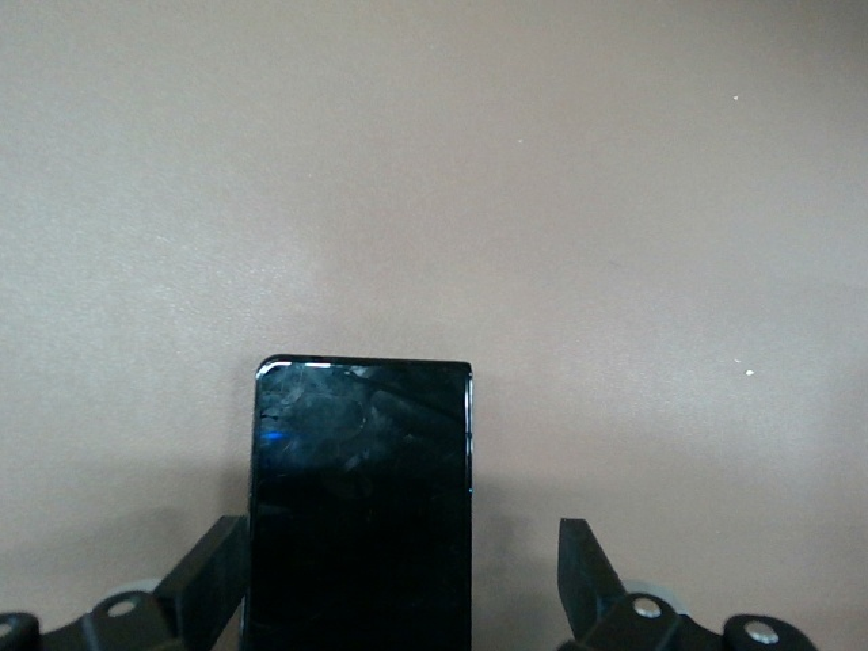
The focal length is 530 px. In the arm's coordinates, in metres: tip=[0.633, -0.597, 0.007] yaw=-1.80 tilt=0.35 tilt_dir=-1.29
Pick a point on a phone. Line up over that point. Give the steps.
Phone: at (362, 487)
Spot straight below the gripper: (405, 530)
Gap right in the picture ≈ -0.015 m
Gap up in the picture ≈ 0.017 m
Picture right, in the arm's axes = (cos(yaw), sin(yaw)) = (cos(-1.80), sin(-1.80)) = (-0.227, -0.974)
Picture up, in the arm's axes = (-sin(yaw), cos(yaw)) = (0.974, -0.227)
Move = gap right · picture right + gap up · picture up = -0.015 · (-0.227, -0.974) + 0.017 · (0.974, -0.227) = (0.020, 0.011) m
Target = tip + move = (0.633, -0.597) + (0.020, 0.011) = (0.653, -0.586) m
Distance to move = √(0.020² + 0.011²) = 0.023 m
Already lined up (within 0.02 m)? 0.023 ≥ 0.02, so no
